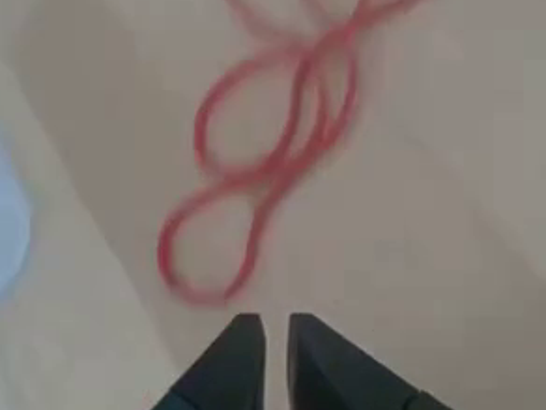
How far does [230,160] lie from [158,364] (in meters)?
0.065

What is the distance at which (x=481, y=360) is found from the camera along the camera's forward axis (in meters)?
0.146

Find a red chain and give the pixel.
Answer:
[301, 79]

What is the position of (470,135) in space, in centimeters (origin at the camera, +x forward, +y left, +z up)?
(15.9, -4.9, 1.7)

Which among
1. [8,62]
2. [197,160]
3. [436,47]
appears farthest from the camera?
[8,62]

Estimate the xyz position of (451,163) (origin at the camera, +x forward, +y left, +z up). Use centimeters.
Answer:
(15.9, -4.5, 1.0)

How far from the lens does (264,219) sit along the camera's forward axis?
17.6cm

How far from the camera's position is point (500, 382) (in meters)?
0.143

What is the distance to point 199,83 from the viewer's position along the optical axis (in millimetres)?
196

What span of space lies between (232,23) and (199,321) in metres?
0.094

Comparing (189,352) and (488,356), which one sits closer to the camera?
(488,356)

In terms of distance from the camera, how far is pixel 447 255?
0.154 meters

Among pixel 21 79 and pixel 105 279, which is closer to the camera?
pixel 105 279

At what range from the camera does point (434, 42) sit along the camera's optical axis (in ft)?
0.552

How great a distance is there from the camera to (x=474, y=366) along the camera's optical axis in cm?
14.6

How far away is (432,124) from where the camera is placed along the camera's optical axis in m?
0.164

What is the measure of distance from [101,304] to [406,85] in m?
0.113

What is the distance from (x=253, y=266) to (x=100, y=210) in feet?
0.199
